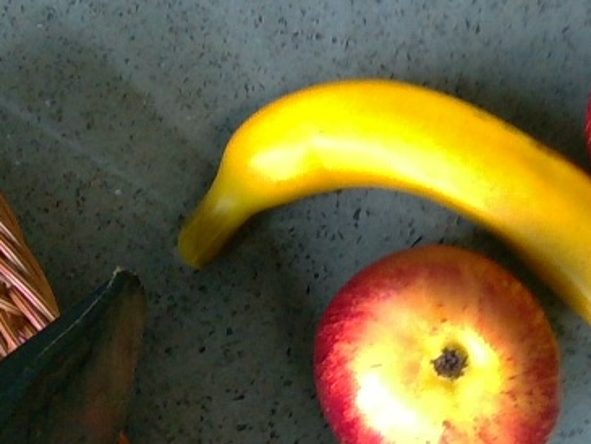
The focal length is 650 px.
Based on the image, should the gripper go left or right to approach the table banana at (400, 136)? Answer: right
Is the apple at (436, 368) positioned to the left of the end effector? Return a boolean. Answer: false
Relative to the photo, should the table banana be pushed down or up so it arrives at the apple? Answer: down
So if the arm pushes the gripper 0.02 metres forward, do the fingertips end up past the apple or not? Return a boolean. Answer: false
